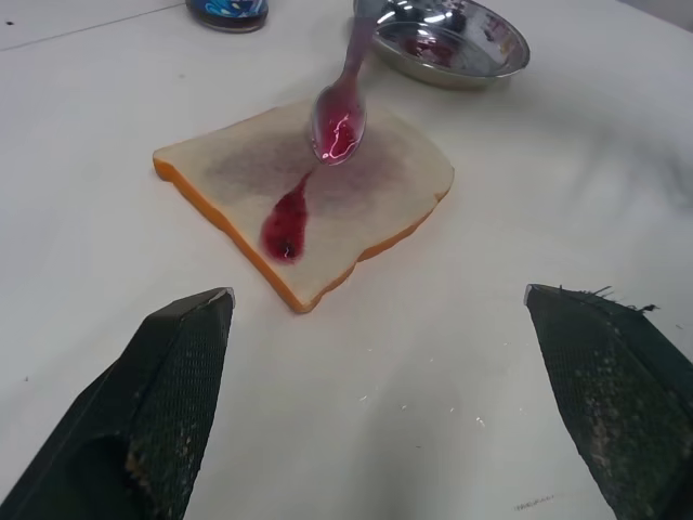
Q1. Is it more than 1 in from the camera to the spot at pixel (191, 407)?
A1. Yes

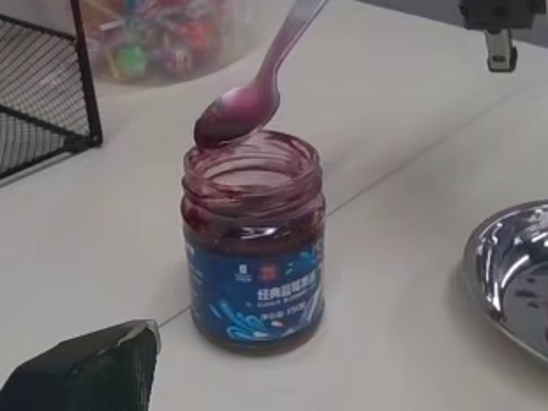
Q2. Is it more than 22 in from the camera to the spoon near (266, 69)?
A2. No

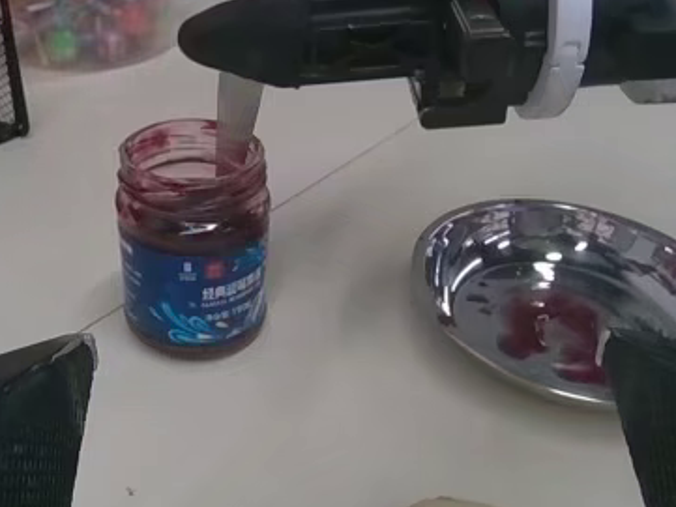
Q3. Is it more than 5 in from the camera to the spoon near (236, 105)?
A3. Yes

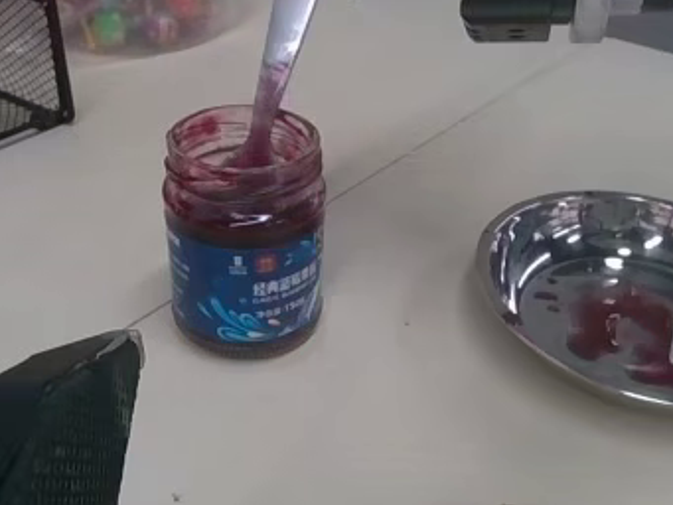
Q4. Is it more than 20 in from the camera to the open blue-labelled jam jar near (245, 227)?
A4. No

